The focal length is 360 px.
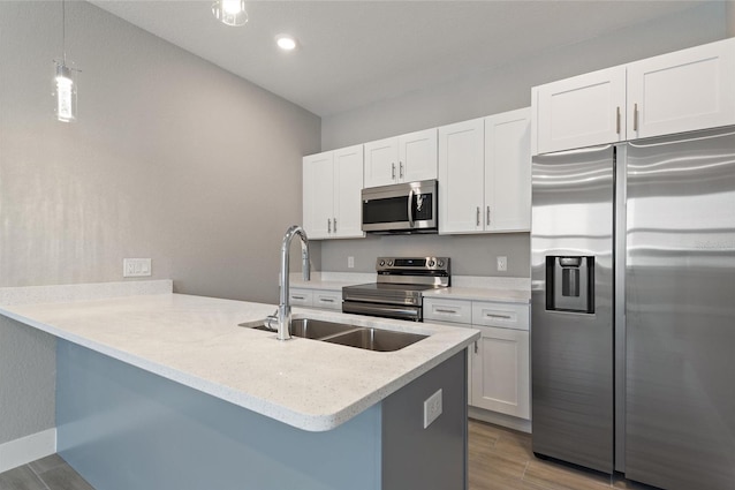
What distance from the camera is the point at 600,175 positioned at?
78.3 inches

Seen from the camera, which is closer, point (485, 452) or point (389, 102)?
point (485, 452)

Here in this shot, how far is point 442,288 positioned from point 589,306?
122 centimetres

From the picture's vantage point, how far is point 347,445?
0.96 metres

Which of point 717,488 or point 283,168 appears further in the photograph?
point 283,168

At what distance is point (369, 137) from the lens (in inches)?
152

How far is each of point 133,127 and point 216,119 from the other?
69 centimetres

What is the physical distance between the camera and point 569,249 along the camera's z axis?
2053 millimetres

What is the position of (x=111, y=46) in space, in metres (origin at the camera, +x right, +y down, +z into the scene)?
(-1.70, -1.31, 2.41)

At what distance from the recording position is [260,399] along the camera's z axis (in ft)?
2.51

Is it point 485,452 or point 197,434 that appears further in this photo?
point 485,452

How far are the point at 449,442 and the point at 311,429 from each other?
767 millimetres

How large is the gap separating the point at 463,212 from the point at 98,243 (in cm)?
260

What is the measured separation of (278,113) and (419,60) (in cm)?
150

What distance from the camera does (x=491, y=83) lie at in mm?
3131

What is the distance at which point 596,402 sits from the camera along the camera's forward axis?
1985 millimetres

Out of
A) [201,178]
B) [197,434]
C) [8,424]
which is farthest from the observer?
[201,178]

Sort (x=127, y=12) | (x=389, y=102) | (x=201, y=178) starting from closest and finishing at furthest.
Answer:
(x=127, y=12) → (x=201, y=178) → (x=389, y=102)

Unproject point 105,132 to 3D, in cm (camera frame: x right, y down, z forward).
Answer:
(-171, -74, 238)

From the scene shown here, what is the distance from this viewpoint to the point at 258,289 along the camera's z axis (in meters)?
3.47

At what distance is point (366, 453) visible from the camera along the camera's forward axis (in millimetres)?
931

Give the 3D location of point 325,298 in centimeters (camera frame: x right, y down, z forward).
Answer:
(-39, 49, 336)

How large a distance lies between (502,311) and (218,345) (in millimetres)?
1914
